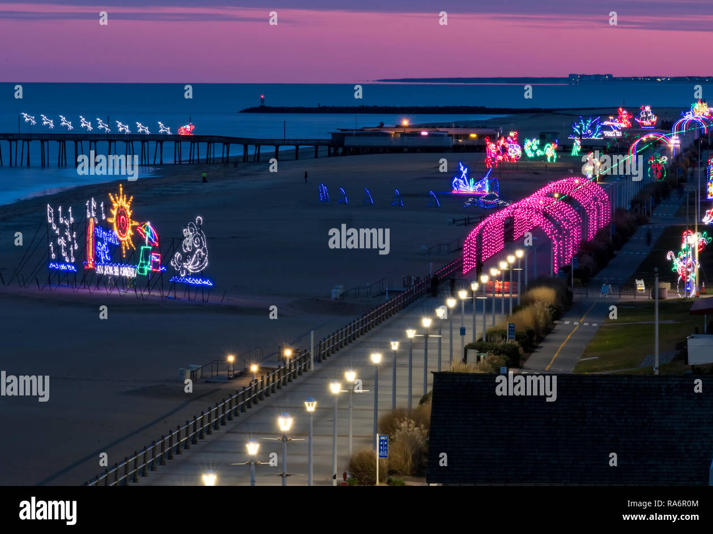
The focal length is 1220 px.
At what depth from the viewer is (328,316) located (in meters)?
45.6

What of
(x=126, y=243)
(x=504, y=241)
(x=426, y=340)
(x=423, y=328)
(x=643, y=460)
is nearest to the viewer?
(x=643, y=460)

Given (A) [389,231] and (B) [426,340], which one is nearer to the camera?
(B) [426,340]

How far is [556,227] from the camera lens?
211 feet

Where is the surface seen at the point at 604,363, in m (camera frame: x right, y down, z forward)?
(7.17, 2.79, 35.33)

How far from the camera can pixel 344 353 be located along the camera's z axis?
38.3 metres

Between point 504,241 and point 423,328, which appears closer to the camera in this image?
point 423,328

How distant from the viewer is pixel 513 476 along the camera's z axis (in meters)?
20.5

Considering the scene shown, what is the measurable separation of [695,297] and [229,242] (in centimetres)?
2572

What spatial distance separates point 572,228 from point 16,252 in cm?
2812

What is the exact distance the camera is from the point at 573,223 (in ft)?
209

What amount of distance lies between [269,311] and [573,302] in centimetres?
1265

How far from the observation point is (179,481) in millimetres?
24449

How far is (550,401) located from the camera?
71.1 feet

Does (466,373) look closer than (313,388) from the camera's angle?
Yes

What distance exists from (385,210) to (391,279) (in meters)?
26.1

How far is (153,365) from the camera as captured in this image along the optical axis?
36.7 metres

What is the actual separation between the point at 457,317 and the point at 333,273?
11988mm

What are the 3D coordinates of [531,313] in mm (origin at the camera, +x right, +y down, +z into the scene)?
(6015, 1586, 41989)

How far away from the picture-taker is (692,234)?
2019 inches

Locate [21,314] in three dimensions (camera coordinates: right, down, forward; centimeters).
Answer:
(-1241, 175, 4528)

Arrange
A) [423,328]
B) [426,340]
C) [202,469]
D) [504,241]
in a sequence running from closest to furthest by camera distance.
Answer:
1. [202,469]
2. [426,340]
3. [423,328]
4. [504,241]

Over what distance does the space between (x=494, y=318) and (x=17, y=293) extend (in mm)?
20201
